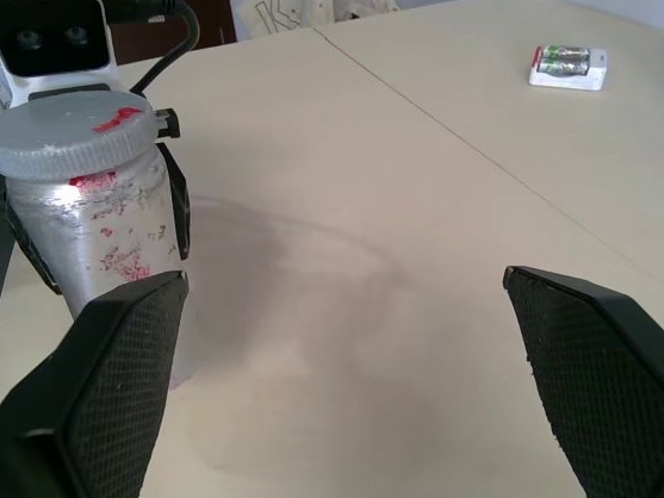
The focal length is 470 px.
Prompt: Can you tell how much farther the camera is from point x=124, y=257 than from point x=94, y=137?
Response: 2.5 cm

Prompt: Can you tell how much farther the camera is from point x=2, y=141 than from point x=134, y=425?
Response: 7.5 cm

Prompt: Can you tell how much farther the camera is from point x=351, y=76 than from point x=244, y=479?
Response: 33.8 cm

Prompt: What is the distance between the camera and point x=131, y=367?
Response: 6.9 cm

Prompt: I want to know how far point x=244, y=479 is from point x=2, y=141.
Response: 17.1 cm

